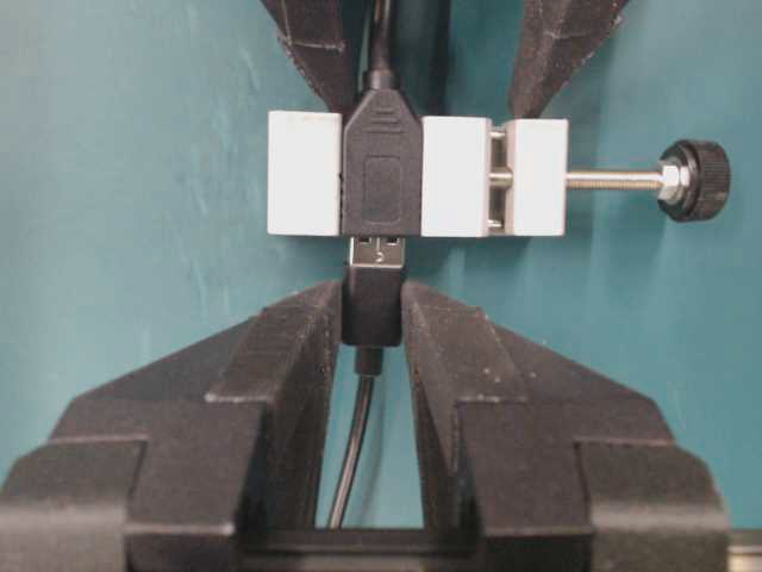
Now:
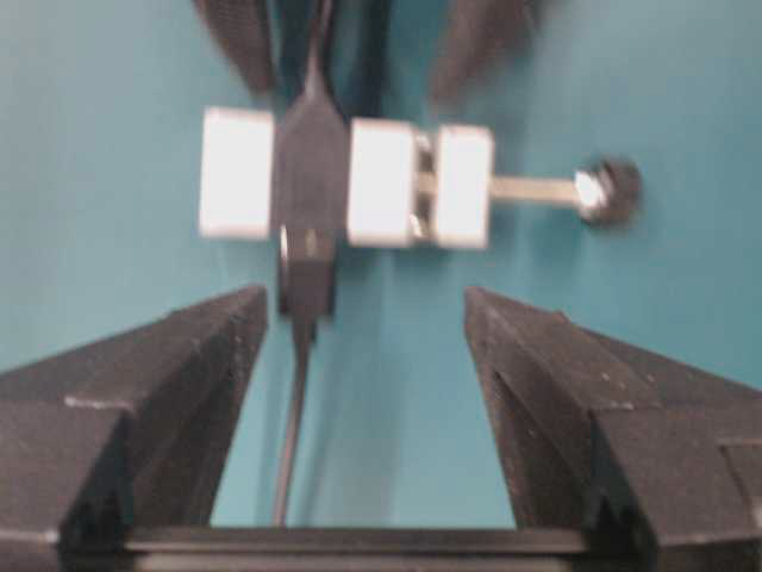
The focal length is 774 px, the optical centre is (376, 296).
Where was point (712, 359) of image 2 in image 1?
[742, 369]
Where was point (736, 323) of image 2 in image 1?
out of view
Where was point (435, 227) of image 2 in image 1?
moved
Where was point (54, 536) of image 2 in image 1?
on the gripper
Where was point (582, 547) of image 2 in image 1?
on the gripper
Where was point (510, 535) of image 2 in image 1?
on the gripper
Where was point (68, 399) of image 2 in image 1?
on the gripper
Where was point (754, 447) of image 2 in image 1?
on the gripper
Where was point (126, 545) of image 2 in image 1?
on the gripper
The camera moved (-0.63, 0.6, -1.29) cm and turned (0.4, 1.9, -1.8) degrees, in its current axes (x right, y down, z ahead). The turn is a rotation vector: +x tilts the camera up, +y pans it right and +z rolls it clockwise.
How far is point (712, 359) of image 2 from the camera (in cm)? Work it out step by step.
Match in image 1: (742, 369)
Lens distortion: small
Corrected for the turn = (742, 369) rotated by (-0.4, -1.9, 1.8) degrees = (709, 384)
Disparity in y = 384 − 359 = 25 px
Pixels from centre = 384 − 296 = 88 px
Depth = (focal length × move down − pixels from centre × move ahead) / disparity = (774 × 0.6 − 88 × (-1.29)) / 25 = (464.4 − (-113.52)) / 25 = 577.92 / 25 = 23.1 cm
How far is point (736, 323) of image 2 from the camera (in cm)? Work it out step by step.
Match in image 1: out of view, so can't triangulate
Depth ≈ 22.5 cm
